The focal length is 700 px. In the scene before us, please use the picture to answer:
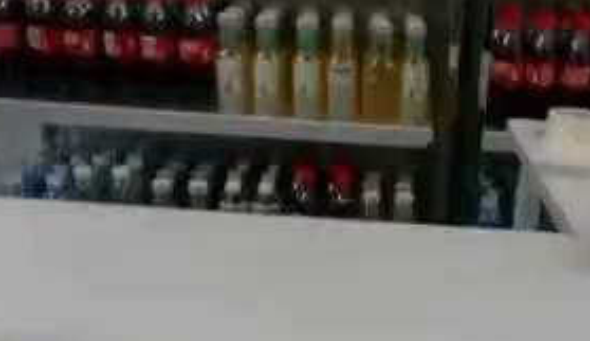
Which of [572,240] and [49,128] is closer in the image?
[572,240]

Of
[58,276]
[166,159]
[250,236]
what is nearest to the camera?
[58,276]

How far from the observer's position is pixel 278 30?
144.2 centimetres

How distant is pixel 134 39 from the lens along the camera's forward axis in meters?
1.464

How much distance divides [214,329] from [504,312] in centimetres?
22.7

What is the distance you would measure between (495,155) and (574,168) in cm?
51.9

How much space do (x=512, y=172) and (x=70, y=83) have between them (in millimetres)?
923

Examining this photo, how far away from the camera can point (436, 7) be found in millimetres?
1390

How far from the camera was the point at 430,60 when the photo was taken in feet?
4.644

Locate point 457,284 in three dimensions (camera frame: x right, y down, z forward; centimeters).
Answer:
(14.1, 9.8, 59.1)

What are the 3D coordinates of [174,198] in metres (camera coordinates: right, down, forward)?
(-0.241, 0.061, 1.537)

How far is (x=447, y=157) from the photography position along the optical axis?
53.22 inches

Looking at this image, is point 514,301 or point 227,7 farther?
point 227,7

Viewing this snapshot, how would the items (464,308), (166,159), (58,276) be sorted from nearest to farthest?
(464,308)
(58,276)
(166,159)

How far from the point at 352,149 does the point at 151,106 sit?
0.433 m

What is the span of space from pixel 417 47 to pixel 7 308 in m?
1.020

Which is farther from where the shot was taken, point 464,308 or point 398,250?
point 398,250

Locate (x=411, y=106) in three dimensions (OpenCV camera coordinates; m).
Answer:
(0.236, -0.127, 1.421)

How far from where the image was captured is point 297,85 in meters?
1.445

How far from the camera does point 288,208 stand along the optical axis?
1.497 meters

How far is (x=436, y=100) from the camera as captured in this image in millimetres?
1391

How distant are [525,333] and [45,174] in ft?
4.346

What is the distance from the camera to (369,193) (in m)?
1.474
